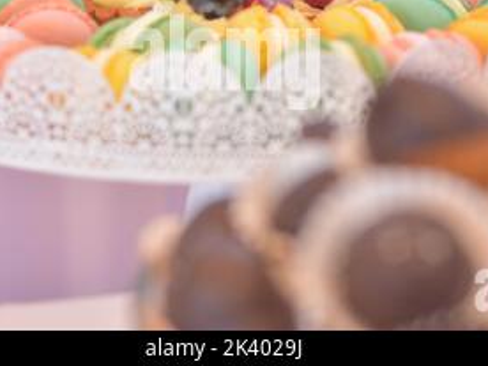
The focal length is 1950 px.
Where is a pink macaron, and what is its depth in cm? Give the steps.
Location: (48, 18)
Edges: (2, 9), (94, 29)
Apparent size = √((94 - 2)² + (29 - 9)²) = 94 px
True size ≈ 3.7 cm
Depth = focal length · true size / apparent size = 1950 · 3.7 / 94 = 76.8 cm
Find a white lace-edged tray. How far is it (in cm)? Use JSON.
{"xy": [158, 112], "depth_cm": 69.5}
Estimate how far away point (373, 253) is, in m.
0.551
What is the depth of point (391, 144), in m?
0.568
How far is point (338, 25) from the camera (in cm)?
76.3
